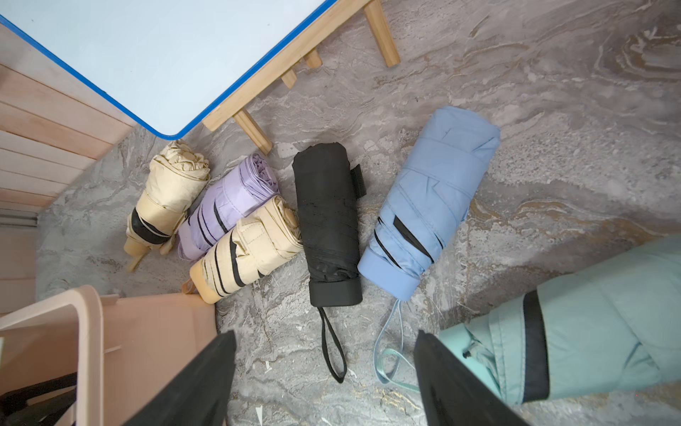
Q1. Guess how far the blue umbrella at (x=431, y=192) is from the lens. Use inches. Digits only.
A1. 7.7

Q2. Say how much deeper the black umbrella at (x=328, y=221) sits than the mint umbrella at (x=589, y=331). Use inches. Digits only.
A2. 3.4

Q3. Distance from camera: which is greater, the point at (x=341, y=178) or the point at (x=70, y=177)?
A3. point at (x=70, y=177)

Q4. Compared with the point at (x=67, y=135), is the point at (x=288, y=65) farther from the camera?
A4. No.

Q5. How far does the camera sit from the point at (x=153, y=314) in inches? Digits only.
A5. 9.6

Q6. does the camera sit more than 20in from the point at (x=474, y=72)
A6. No.

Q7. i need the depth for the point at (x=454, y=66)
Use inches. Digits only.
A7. 9.6

